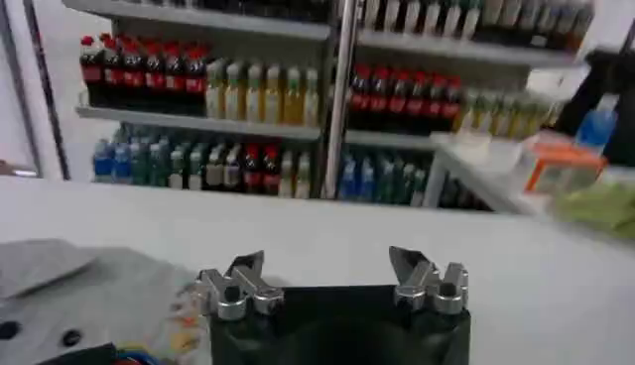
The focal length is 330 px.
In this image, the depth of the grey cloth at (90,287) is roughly 32.6 centimeters.
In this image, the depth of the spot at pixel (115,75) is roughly 116.0 centimeters.
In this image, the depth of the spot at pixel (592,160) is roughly 69.1 centimeters.
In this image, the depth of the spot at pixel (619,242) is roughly 54.4 centimeters.
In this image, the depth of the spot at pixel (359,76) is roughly 123.1 centimeters.
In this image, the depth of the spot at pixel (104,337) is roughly 27.7 centimeters.
